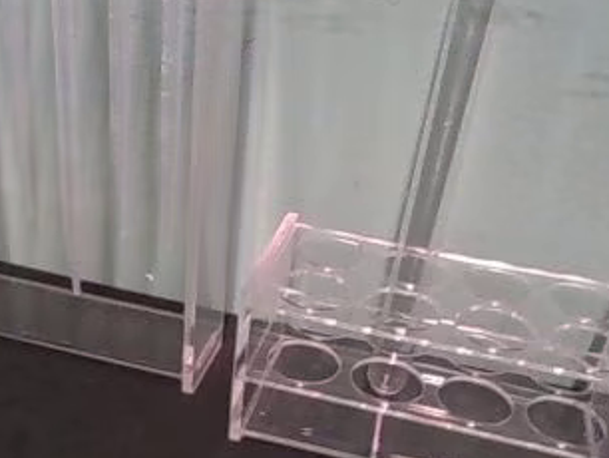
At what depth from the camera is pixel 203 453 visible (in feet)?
1.010

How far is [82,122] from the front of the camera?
37.8 cm

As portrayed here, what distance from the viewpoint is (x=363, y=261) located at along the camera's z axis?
0.371 m

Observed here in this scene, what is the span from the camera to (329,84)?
1.152 ft

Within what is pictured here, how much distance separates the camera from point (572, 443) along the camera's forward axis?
1.068ft

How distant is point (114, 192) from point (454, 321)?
177mm

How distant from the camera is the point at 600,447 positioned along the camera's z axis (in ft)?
1.053

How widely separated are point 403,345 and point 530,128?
109 millimetres

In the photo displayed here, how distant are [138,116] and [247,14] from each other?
0.226ft

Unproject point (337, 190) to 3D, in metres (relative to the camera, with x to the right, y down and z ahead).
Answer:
(0.014, -0.017, 0.370)

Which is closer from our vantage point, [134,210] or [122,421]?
[122,421]

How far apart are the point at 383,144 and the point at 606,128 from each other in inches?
3.53

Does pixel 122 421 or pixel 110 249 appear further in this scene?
pixel 110 249

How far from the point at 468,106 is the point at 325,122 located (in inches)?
2.43

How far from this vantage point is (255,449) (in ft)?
1.030

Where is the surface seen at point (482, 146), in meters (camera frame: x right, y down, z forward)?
(0.074, -0.034, 0.346)

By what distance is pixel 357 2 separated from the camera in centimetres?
33.5

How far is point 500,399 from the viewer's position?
34.5cm

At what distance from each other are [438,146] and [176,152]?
0.394 ft

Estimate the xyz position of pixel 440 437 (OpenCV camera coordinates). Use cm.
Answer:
(5.7, 8.8, 32.7)
